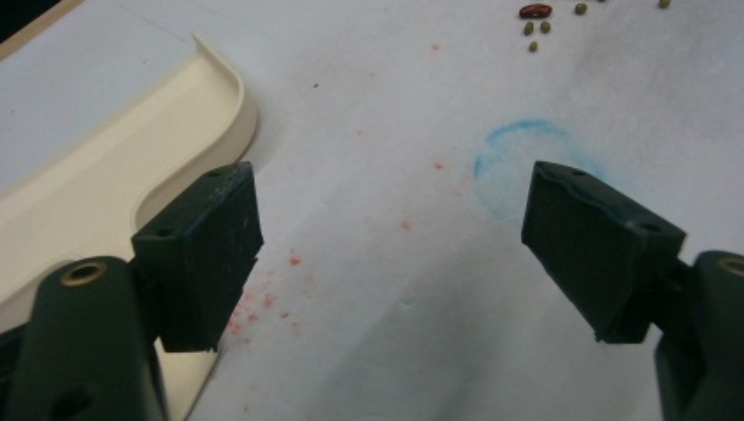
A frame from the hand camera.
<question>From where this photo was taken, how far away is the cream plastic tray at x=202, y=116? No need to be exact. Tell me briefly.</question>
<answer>206 millimeters from the camera.</answer>
